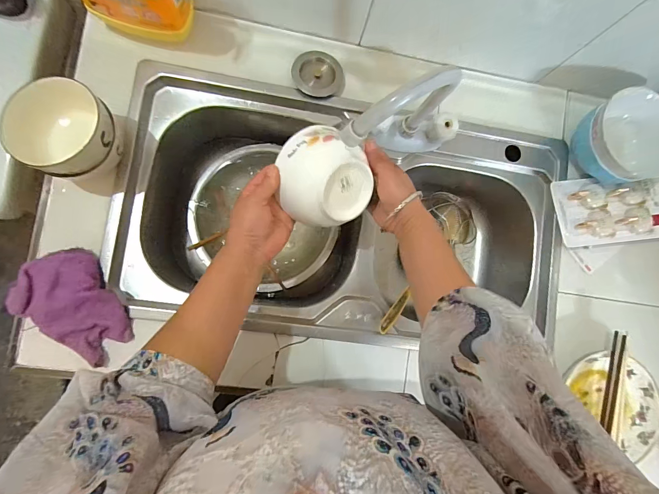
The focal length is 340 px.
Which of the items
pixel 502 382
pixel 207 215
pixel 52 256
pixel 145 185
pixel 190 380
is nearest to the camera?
pixel 502 382

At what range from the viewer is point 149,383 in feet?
0.97

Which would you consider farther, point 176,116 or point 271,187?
point 176,116

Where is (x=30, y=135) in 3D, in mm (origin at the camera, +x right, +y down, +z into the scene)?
(-383, -144, 436)

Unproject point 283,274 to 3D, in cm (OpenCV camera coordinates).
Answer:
(-9.0, 5.3, 66.0)

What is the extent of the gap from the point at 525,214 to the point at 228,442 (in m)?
0.63

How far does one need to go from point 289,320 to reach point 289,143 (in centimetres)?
28.2

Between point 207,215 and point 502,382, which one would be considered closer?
point 502,382

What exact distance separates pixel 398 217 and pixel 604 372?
0.49 metres

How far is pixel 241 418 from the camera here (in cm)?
27.8

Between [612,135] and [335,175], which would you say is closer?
[335,175]

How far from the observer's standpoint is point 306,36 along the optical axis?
0.60 metres

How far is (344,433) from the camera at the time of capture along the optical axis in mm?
246

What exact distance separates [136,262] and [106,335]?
0.12 m

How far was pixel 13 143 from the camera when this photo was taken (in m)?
0.42

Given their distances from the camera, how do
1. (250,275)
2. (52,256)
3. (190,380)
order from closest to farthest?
(190,380), (250,275), (52,256)

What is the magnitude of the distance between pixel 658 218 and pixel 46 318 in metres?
1.01

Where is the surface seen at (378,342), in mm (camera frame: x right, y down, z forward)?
(78, 153, 542)

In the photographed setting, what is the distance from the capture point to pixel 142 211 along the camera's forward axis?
21.72 inches

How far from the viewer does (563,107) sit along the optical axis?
62.0cm

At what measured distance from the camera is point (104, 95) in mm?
538

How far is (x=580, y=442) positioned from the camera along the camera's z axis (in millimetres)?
224

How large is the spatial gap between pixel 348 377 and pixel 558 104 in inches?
24.05
